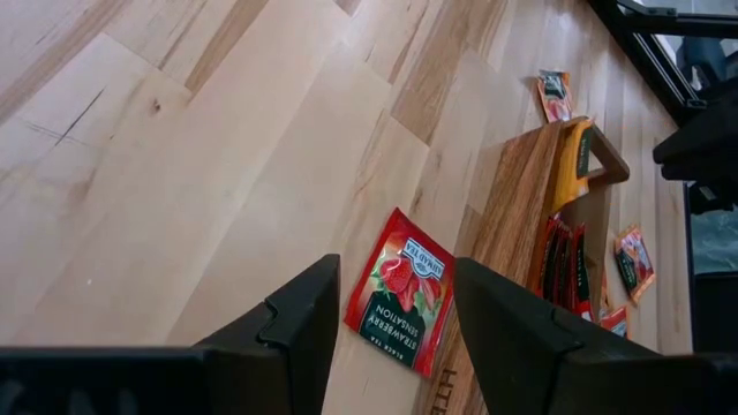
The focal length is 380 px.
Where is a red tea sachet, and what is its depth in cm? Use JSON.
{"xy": [404, 292], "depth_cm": 21.5}
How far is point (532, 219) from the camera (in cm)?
22.8
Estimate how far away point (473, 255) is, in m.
0.26
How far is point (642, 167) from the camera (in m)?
0.48
